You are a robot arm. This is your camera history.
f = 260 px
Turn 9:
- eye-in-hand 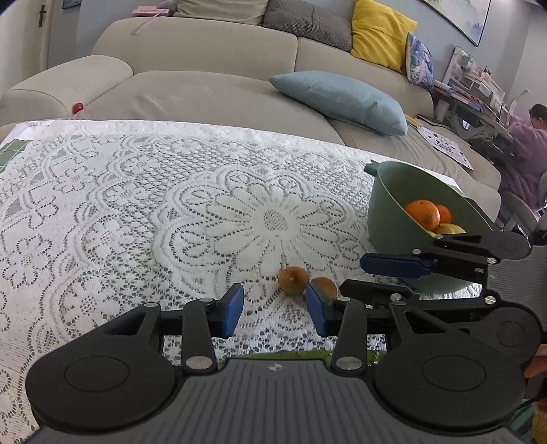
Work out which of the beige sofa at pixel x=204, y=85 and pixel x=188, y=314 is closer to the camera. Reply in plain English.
Closer: pixel x=188, y=314
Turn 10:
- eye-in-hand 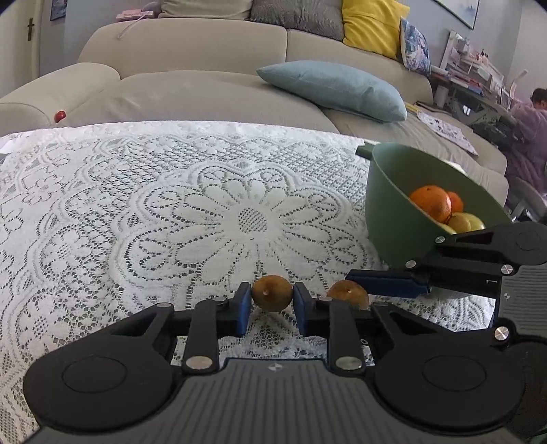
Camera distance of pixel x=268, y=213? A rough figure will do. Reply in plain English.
25 cm from the camera.
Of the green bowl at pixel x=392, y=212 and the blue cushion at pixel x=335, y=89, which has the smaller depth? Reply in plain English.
The green bowl is nearer.
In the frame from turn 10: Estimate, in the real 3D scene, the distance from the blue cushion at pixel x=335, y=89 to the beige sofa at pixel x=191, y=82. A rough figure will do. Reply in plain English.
Estimated: 40 cm.
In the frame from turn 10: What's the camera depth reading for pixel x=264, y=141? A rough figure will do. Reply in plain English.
39 cm or so.
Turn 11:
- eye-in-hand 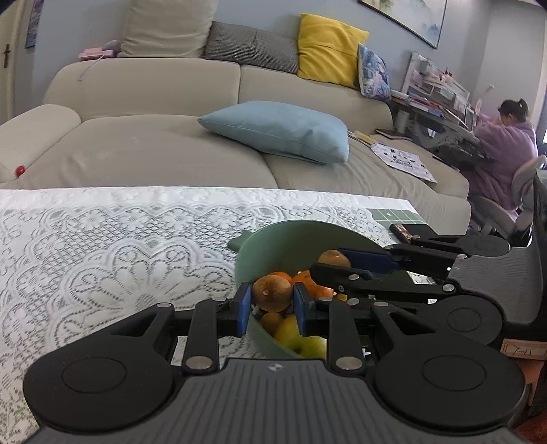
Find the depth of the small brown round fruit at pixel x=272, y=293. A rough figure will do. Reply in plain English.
15 cm, roughly.
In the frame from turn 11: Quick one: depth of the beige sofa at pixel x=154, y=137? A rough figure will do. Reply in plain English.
I'd estimate 65 cm.
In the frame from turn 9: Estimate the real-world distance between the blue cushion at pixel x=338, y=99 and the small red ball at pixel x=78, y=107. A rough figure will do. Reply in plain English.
roughly 74 cm
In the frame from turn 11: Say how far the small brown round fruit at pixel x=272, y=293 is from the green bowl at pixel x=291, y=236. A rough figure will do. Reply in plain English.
Around 16 cm, point to point.
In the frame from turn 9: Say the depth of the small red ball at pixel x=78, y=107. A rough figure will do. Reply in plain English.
46 cm from the camera.
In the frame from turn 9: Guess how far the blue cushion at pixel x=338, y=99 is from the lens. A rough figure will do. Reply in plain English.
Looks like 68 cm.
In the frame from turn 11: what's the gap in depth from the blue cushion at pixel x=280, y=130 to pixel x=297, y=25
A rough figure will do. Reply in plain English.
About 40 cm further away.
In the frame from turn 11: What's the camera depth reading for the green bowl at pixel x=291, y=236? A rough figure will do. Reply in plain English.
Its depth is about 30 cm.
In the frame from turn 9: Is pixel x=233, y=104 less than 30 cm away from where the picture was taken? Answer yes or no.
no
